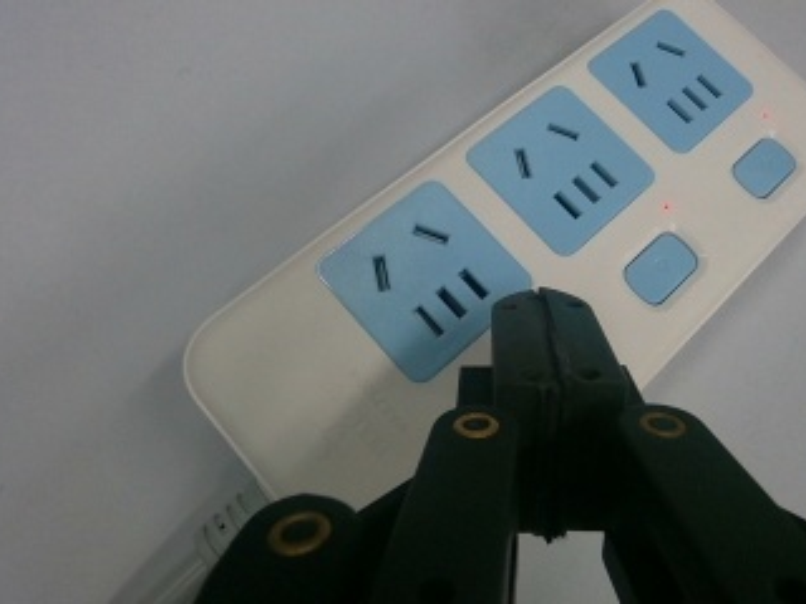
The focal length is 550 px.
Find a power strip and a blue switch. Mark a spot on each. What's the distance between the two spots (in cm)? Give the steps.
Power strip: at (618, 195), depth: about 12.8 cm
Blue switch: at (661, 268), depth: about 12.4 cm
Gap in the image plane: about 1.9 cm
Depth gap = 12.8 - 12.4 = 0.4 cm
Straight-line distance = sqrt(gap in the image plane^2 + depth gap^2) = sqrt(1.9^2 + 0.4^2) = 1.9 cm
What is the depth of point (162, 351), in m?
0.132
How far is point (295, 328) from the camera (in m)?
0.109
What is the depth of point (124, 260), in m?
0.138
